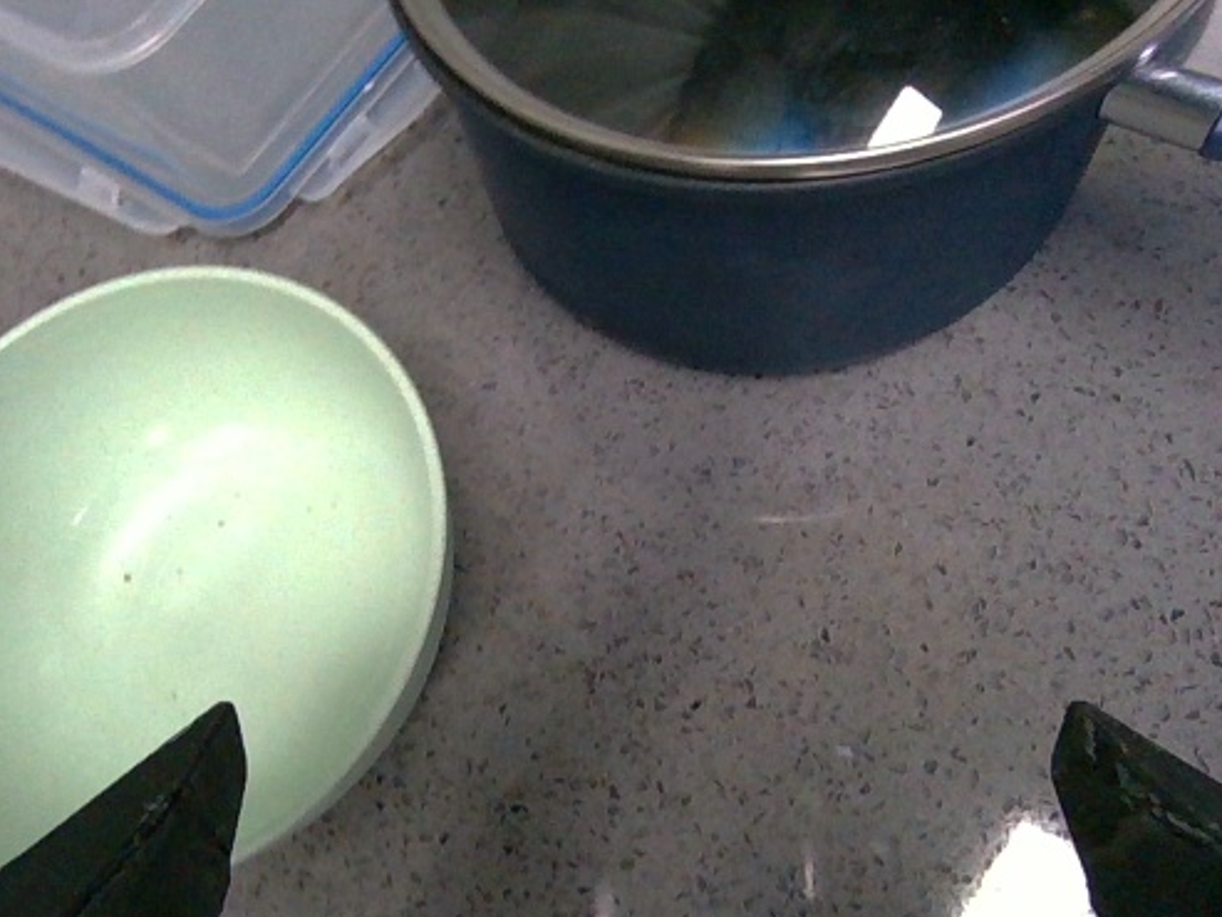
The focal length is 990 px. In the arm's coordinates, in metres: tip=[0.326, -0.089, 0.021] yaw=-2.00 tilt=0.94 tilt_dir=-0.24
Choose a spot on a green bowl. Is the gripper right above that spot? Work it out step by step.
Green bowl: at (167, 506)
Spot straight below the gripper: (720, 828)
Gap right in the picture: about -0.138 m
Gap up in the picture: about 0.080 m
Picture right, in the arm's axes = (cos(yaw), sin(yaw)) = (cos(-2.00), sin(-2.00)) = (-0.416, -0.909)
Picture up, in the arm's axes = (-sin(yaw), cos(yaw)) = (0.909, -0.416)
Move = gap right * picture right + gap up * picture up = -0.138 * (-0.416, -0.909) + 0.080 * (0.909, -0.416) = (0.130, 0.092) m
New position = tip + move = (0.326, -0.089) + (0.130, 0.092) = (0.456, 0.003) m
Distance to move = sqrt(0.130^2 + 0.092^2) = 0.159 m
Lined up (within 0.02 m)? 0.159 >= 0.02, so no
